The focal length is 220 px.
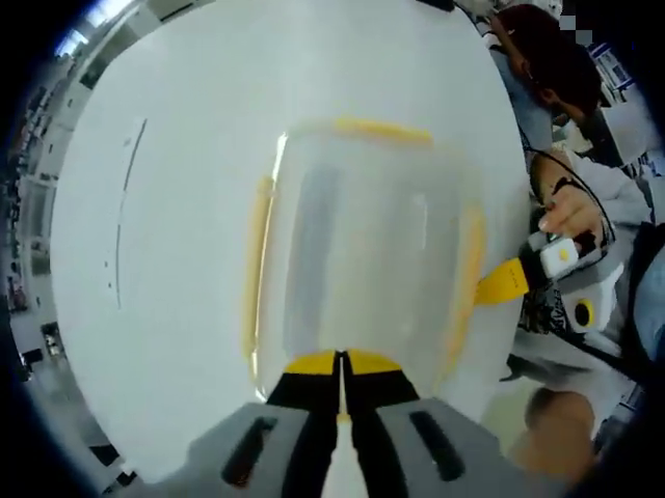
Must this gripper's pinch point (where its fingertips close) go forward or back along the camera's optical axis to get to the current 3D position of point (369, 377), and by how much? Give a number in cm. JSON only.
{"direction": "back", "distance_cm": 4.9}

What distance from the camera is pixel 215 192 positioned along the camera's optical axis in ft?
0.644

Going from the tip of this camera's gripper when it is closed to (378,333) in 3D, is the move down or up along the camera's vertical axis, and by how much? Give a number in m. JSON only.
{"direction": "down", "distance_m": 0.031}

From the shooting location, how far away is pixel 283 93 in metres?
0.197

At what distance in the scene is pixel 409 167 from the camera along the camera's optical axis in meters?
0.197

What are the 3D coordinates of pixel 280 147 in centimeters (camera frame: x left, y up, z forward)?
(5.7, 9.9, 19.7)

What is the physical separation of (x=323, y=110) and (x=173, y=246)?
222 mm

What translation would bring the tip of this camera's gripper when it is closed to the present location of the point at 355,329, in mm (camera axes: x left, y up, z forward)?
(-20, -26, 71)

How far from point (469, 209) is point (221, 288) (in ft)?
0.874

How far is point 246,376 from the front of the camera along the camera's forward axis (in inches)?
7.67

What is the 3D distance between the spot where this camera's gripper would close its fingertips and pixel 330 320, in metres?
0.073

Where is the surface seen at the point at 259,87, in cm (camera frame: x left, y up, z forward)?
(9.3, 19.1, 19.7)

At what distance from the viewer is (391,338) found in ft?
0.642

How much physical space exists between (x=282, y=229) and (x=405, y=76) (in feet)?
0.777

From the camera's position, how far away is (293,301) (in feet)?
0.642

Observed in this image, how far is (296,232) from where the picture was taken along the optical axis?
0.644 feet

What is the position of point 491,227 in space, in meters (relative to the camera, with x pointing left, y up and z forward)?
(-0.170, 0.022, 0.197)

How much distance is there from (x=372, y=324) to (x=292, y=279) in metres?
0.085

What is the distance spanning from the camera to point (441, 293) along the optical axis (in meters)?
0.196

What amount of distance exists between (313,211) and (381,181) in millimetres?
70

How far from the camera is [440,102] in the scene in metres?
0.198

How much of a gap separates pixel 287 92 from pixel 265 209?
0.139 meters
